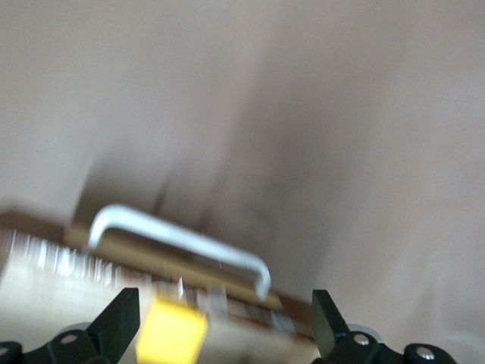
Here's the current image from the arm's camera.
On the wrist cam picture, the yellow block is away from where the fingers aim, vertically, by 6.7 centimeters down.
The white handle lies roughly 18.9 centimeters from the fingertips.
To bring the tool in line with the yellow block, nudge it left.
For the fingertips to be even with the yellow block, the arm must advance 7.7 centimeters.
